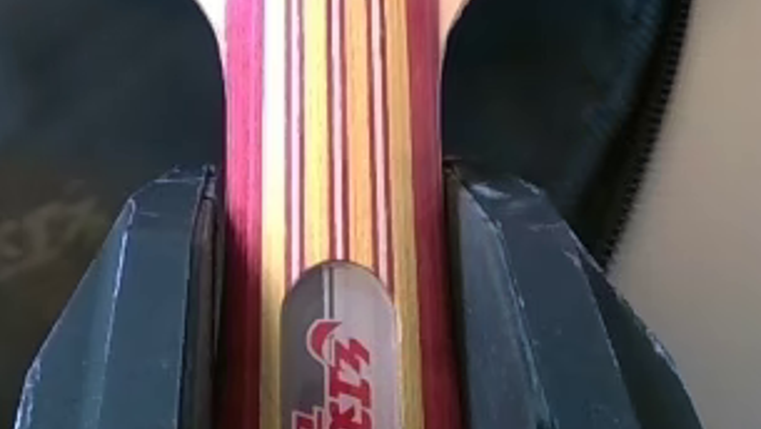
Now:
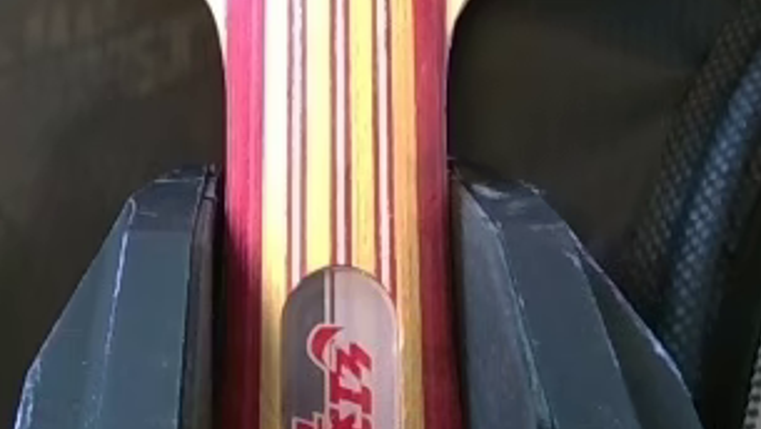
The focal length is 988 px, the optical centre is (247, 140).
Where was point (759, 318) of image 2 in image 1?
out of view
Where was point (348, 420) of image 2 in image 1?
moved
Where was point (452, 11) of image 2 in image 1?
moved
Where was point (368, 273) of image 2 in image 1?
moved
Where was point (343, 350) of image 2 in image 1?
moved
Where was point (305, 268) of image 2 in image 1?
moved
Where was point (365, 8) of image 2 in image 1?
moved
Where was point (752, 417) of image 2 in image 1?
out of view
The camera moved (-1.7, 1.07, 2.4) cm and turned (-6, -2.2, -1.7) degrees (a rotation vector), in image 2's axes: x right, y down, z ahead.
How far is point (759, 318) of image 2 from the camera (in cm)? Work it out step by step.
Match in image 1: out of view, so can't triangulate
Depth by eye ≈ 11.2 cm
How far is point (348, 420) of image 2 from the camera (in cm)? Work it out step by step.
Match in image 1: it moved, so can't triangulate
Depth by eye ≈ 10.0 cm
